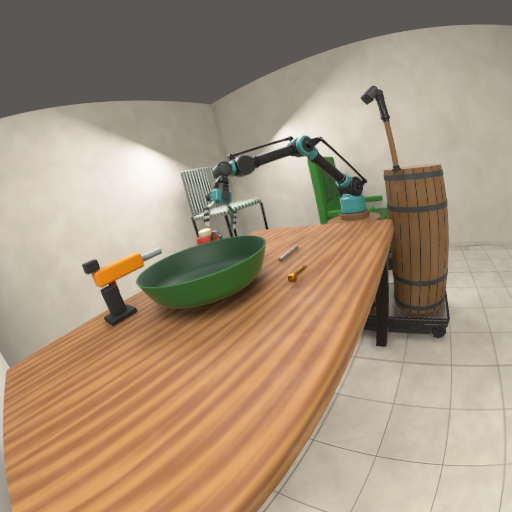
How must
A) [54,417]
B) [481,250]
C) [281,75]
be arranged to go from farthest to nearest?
[281,75] > [481,250] > [54,417]

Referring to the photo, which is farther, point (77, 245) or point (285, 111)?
point (285, 111)

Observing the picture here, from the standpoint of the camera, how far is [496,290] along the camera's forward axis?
126.5 centimetres

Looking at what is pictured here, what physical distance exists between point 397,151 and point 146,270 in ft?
9.006

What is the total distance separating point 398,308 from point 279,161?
98.74 inches

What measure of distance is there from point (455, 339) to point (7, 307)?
11.475 ft

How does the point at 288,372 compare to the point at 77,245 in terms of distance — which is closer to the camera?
the point at 288,372

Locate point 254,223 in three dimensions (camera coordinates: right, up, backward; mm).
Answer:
(-24, 513, -3826)

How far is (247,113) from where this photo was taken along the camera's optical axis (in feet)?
10.254

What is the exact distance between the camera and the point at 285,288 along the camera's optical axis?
68.3 cm

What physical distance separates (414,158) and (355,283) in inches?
96.96

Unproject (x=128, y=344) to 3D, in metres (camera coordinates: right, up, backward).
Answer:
(-0.343, -0.238, -0.564)

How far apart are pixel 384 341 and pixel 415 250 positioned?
0.574 metres

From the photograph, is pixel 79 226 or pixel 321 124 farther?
pixel 321 124

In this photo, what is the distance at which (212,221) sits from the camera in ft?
11.387

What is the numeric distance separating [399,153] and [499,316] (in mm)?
1983

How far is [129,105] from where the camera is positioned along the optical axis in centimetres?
232.2

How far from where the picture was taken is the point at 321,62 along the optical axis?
2.259m

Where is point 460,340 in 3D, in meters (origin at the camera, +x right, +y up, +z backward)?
(1.250, -0.517, -1.057)

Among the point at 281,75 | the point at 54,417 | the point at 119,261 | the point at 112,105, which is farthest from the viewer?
the point at 281,75

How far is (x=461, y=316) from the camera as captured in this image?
1231 mm

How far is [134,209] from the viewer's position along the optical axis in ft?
8.223

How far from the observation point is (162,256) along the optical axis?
9.218 feet
